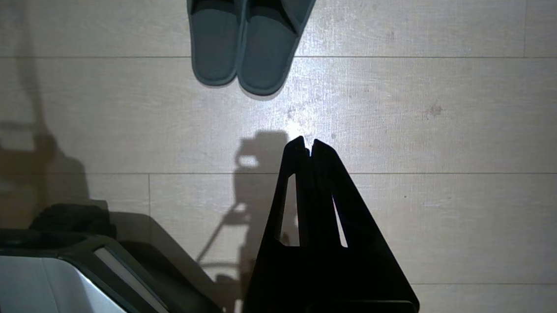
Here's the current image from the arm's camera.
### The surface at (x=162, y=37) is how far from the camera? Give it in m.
0.538 m

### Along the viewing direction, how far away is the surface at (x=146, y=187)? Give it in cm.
55.3 cm

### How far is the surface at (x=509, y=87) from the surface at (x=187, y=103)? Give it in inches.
21.6 in

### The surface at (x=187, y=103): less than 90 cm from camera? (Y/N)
Y

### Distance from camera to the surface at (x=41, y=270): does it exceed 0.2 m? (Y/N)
Y

